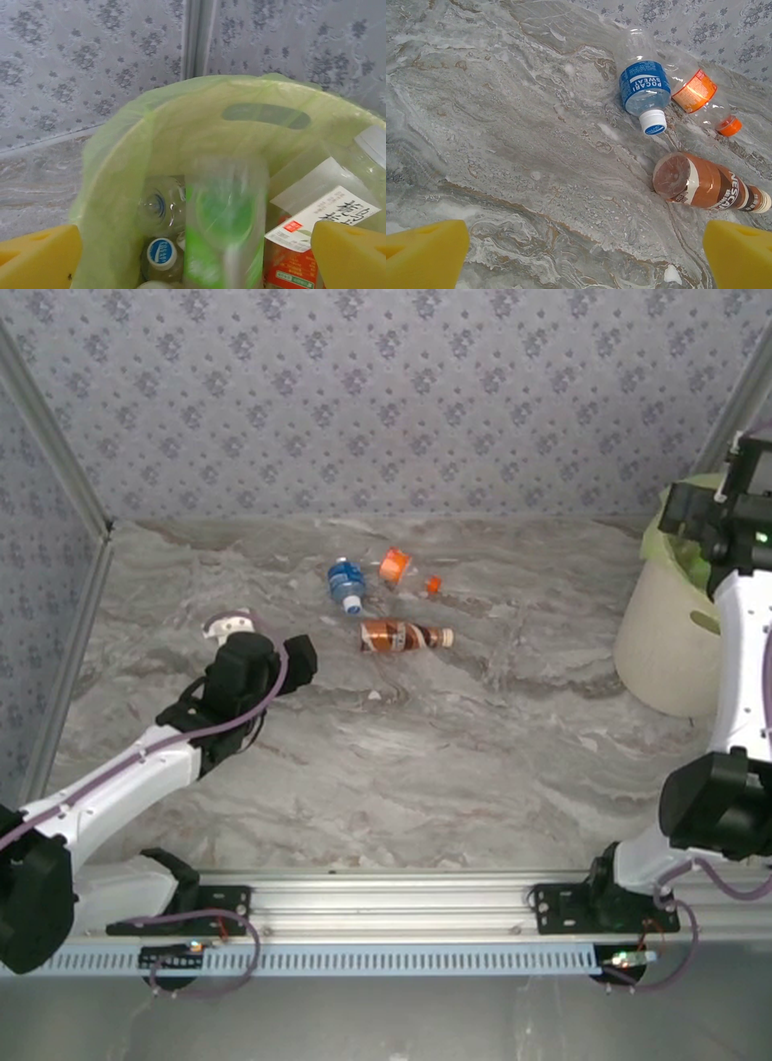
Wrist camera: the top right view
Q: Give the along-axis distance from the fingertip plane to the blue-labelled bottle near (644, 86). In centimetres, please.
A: Around 22.6 centimetres
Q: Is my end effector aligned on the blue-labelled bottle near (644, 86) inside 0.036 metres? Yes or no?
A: No
